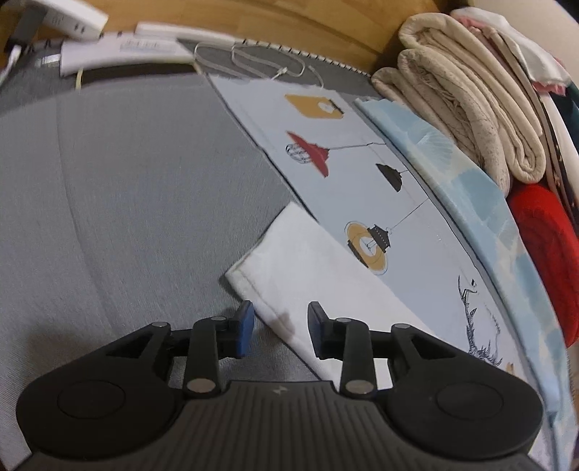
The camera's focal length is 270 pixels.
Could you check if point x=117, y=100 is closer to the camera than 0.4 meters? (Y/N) Y.
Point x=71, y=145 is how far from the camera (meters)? 0.19 meters.
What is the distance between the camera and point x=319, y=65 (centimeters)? 61 centimeters.
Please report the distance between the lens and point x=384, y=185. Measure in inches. 16 inches.
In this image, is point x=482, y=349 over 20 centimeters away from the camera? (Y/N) Y.
